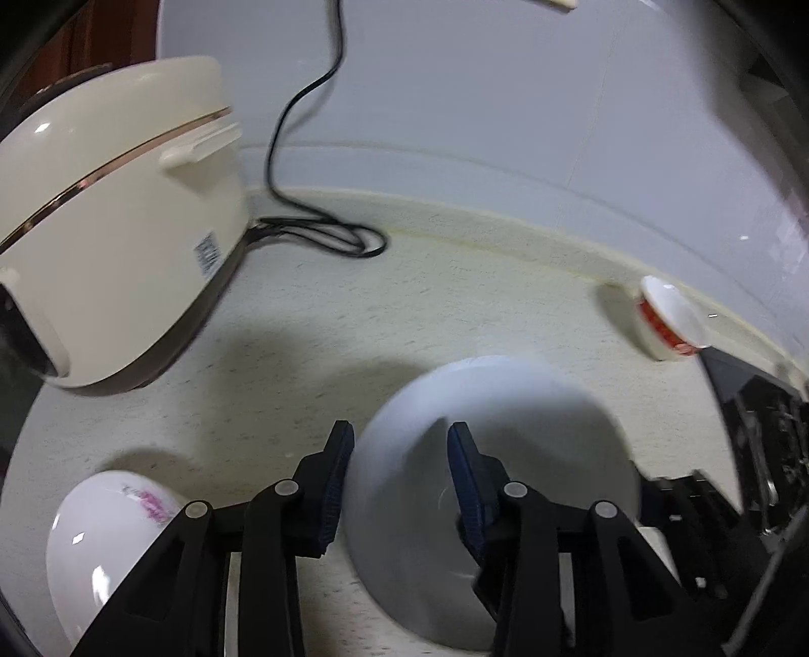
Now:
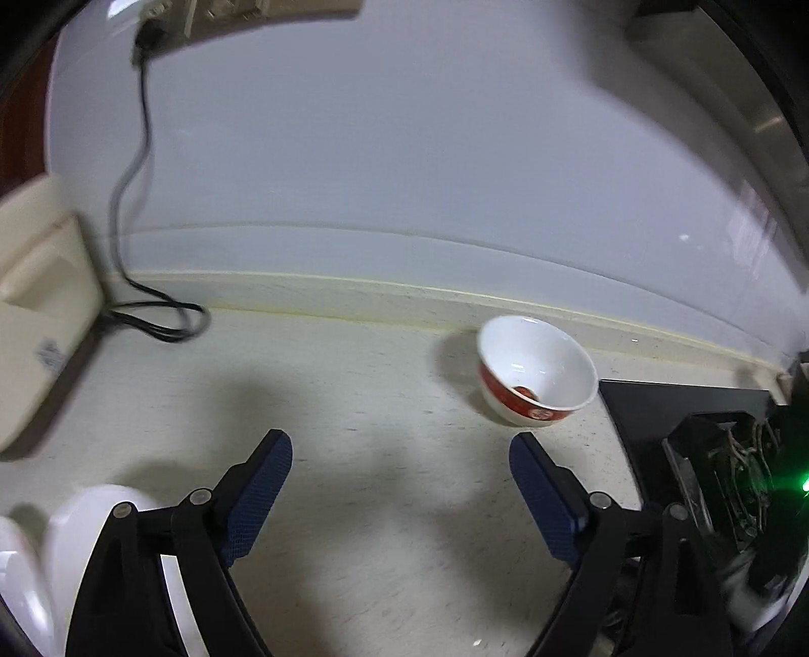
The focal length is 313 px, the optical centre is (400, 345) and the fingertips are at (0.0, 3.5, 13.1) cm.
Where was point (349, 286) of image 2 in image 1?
[526, 229]
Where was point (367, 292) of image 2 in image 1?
[540, 238]
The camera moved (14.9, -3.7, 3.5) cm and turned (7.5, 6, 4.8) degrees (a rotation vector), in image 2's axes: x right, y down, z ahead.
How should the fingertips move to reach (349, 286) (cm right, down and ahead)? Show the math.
In image 1: (526, 229)
Lens distortion: too large to triangulate
Estimated depth ≈ 30.3 cm
Right of the camera = (x - centre x) × depth / focal length = (349 - 400) × 30.3 / 313 = -4.9 cm
Down from the camera = (y - centre y) × depth / focal length = (286 - 345) × 30.3 / 313 = -5.7 cm
Offset = (right, down, depth) - fingertips = (-4.9, -5.7, 30.3) - (0.0, 3.5, 13.1) = (-4.9, -9.2, 17.2) cm
Would closing now pinch that exact spot? no
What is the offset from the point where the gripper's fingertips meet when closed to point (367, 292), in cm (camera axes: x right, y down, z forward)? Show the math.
In image 1: (540, 238)
Lens distortion: too large to triangulate
Estimated depth ≈ 30.5 cm
Right of the camera = (x - centre x) × depth / focal length = (367 - 400) × 30.5 / 313 = -3.2 cm
Down from the camera = (y - centre y) × depth / focal length = (292 - 345) × 30.5 / 313 = -5.2 cm
Offset = (right, down, depth) - fingertips = (-3.2, -5.2, 30.5) - (0.0, 3.5, 13.1) = (-3.2, -8.7, 17.4) cm
Would closing now pinch that exact spot? no
